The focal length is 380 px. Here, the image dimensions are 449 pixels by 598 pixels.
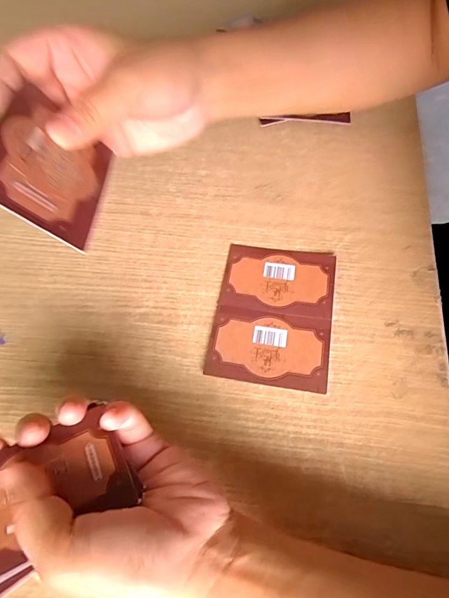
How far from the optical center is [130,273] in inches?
11.68

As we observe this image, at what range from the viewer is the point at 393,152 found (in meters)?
0.336

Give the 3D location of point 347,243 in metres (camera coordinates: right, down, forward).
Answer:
(0.099, -0.044, 0.297)

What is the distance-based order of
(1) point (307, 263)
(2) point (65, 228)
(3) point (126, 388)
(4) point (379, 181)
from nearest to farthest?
(2) point (65, 228) → (3) point (126, 388) → (1) point (307, 263) → (4) point (379, 181)

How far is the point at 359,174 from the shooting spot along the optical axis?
328mm

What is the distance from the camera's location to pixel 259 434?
0.236 metres

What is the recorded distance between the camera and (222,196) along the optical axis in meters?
0.326

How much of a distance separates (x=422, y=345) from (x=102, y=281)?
24.0 cm

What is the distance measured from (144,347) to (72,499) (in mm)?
111

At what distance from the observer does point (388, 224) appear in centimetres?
30.2

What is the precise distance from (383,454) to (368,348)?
0.070m

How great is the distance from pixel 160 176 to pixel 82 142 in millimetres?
139

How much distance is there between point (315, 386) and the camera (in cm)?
24.5

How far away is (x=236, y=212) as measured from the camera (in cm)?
31.7

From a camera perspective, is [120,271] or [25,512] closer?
[25,512]

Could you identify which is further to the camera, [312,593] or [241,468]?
[241,468]

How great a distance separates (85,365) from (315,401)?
0.158 meters

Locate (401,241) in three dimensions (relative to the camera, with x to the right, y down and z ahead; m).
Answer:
(0.144, -0.046, 0.295)

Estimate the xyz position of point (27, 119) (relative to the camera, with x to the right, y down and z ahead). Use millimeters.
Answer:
(-93, -86, 188)

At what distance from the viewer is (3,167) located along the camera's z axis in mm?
168

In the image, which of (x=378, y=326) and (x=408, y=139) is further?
(x=408, y=139)

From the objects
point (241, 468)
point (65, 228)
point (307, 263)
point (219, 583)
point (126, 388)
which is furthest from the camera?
point (307, 263)

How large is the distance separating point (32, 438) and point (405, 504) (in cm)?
20.7
